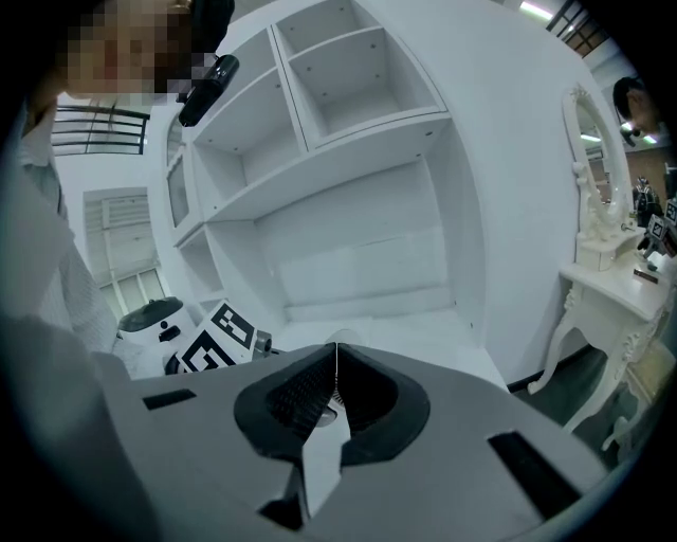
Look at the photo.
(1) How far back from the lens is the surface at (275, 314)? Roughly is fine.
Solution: The camera is 67 cm from the surface at (275, 314).
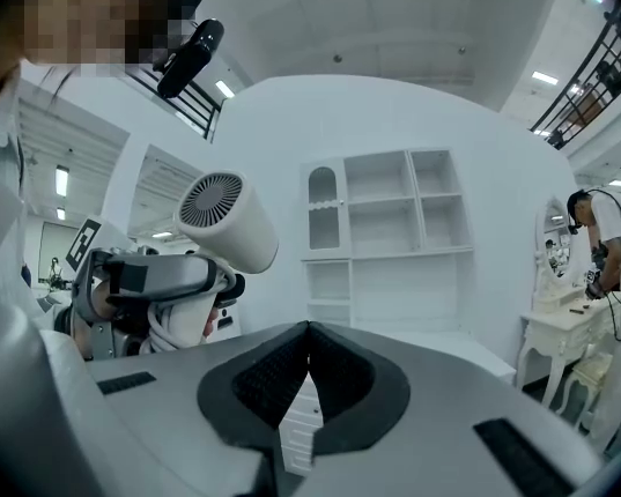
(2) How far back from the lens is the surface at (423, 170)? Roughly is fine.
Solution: The camera is 107 cm from the surface at (423, 170).
